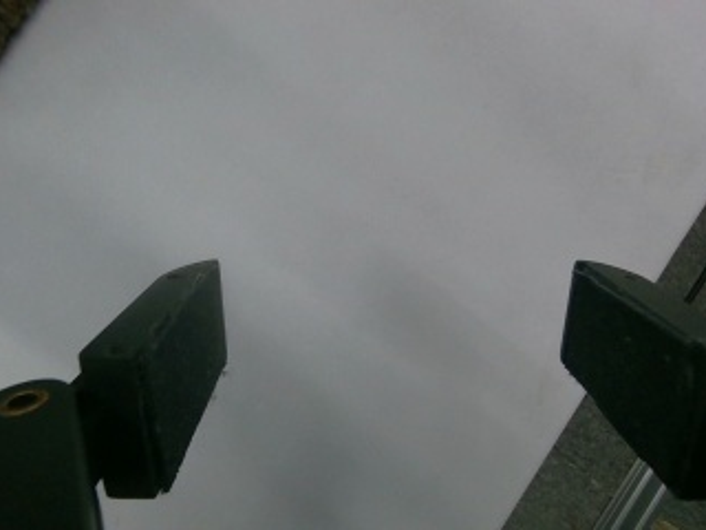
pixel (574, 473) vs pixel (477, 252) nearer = pixel (477, 252)
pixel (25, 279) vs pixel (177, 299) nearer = pixel (177, 299)
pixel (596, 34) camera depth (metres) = 0.154
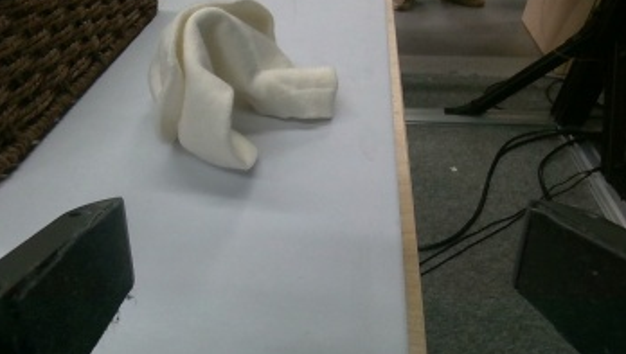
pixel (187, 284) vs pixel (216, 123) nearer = pixel (187, 284)
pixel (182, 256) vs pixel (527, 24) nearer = pixel (182, 256)
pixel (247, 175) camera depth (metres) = 0.191
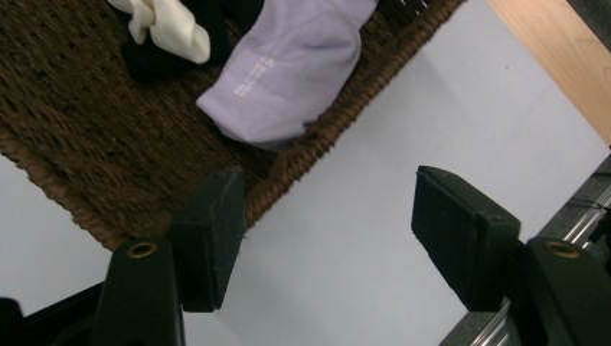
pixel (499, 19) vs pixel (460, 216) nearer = pixel (460, 216)
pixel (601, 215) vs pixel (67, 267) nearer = pixel (67, 267)
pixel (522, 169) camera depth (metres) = 0.285
